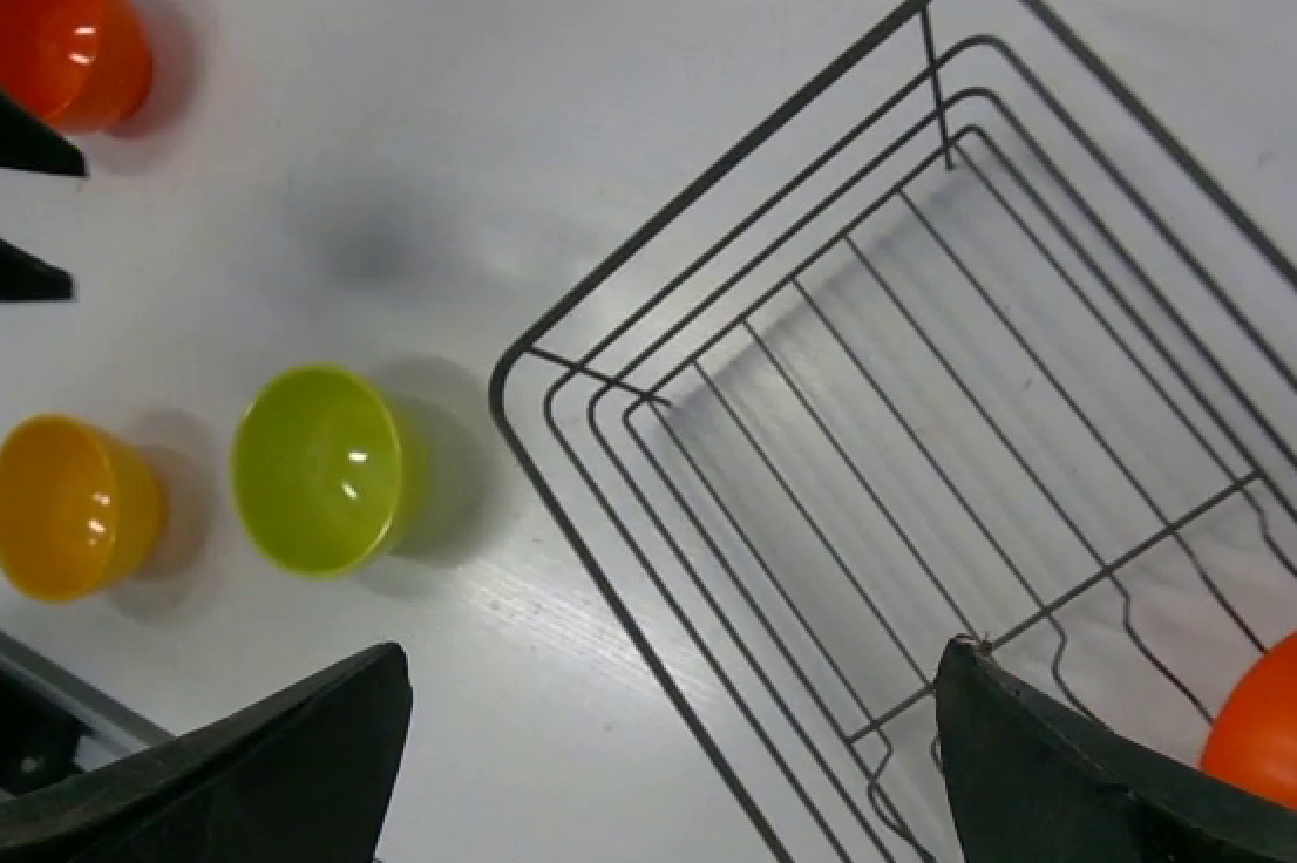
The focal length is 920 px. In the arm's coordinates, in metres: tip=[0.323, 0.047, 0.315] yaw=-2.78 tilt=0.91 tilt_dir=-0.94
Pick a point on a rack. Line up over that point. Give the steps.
Rack: pixel (955, 364)
Spot straight below the gripper: (907, 587)
Offset right in the picture ≈ 0.022 m
Offset up in the picture ≈ 0.104 m
Picture right, in the arm's axes = (cos(yaw), sin(yaw)) = (cos(-2.78), sin(-2.78)) = (-0.935, -0.354)
Picture up, in the arm's axes = (-sin(yaw), cos(yaw)) = (0.354, -0.935)
Move = offset right × picture right + offset up × picture up = 0.022 × (-0.935, -0.354) + 0.104 × (0.354, -0.935) = (0.016, -0.105) m
New position = tip + move = (0.323, 0.047) + (0.016, -0.105) = (0.339, -0.058) m
Length of the move = √(0.016² + (-0.105)²) = 0.106 m
Lined up to begin with (within 0.02 m)? 0.106 ≥ 0.02, so no
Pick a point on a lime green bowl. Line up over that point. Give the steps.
Lime green bowl: pixel (324, 465)
Spot straight below the gripper: (907, 587)
Offset right in the picture ≈ -0.319 m
Offset up in the picture ≈ 0.065 m
Picture right, in the arm's axes = (cos(yaw), sin(yaw)) = (cos(-2.78), sin(-2.78)) = (-0.935, -0.354)
Picture up, in the arm's axes = (-sin(yaw), cos(yaw)) = (0.354, -0.935)
Move = offset right × picture right + offset up × picture up = -0.319 × (-0.935, -0.354) + 0.065 × (0.354, -0.935) = (0.321, 0.052) m
New position = tip + move = (0.323, 0.047) + (0.321, 0.052) = (0.644, 0.099) m
Length of the move = √(0.321² + 0.052²) = 0.325 m
Lined up to begin with (within 0.02 m)? 0.325 ≥ 0.02, so no
